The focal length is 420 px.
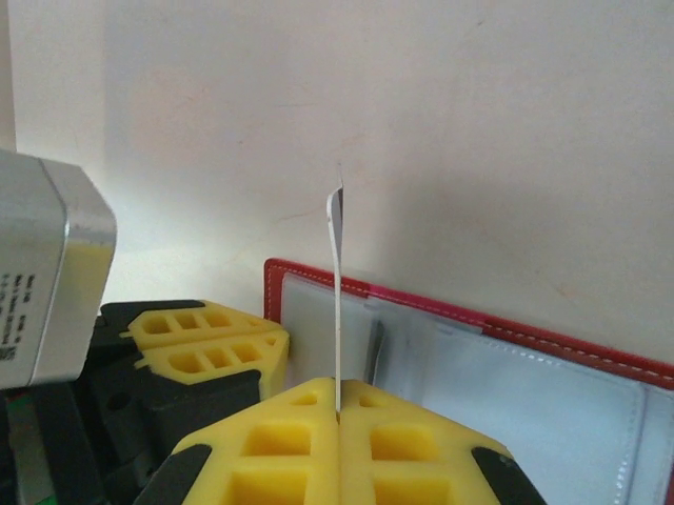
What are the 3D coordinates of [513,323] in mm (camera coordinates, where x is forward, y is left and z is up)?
(120, -52, -21)

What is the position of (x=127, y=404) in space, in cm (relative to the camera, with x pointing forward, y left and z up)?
(11.7, 5.9, -4.3)

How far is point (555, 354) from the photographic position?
0.371 feet

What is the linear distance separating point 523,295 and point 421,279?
0.033 m

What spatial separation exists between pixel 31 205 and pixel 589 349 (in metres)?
0.134

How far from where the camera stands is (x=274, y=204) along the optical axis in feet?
0.606

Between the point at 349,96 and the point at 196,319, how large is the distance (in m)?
0.104

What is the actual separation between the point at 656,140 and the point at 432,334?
78 mm

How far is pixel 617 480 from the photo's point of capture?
0.105 meters

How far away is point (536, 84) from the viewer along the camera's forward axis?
11.0cm

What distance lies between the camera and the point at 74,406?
11.2 centimetres

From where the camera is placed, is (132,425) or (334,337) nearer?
(132,425)

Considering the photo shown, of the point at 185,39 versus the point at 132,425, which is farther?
the point at 185,39

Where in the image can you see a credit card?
(335, 305)

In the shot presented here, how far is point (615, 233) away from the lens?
0.102 meters

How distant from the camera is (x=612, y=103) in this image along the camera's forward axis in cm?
10.0

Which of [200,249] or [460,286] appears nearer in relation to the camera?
[460,286]

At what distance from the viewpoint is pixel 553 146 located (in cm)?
10.9

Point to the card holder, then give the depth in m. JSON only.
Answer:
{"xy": [316, 276], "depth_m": 0.170}
